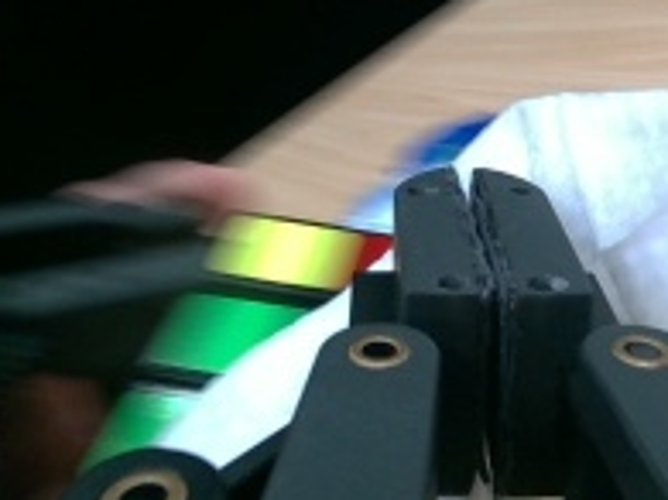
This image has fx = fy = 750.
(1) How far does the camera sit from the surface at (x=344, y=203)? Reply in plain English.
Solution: 0.450 m, roughly.
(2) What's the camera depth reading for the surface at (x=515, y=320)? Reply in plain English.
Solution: About 0.075 m from the camera.
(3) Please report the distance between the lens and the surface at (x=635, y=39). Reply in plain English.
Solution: The surface at (x=635, y=39) sits about 0.468 m away.
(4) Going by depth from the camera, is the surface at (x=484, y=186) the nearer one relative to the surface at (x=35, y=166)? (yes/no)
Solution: Yes.
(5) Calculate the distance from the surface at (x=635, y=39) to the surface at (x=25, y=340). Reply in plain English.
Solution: It comes to 0.439 m.
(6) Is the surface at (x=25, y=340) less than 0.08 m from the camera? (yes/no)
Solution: No.
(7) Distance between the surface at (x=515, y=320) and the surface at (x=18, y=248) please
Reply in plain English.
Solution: Looks like 0.120 m.
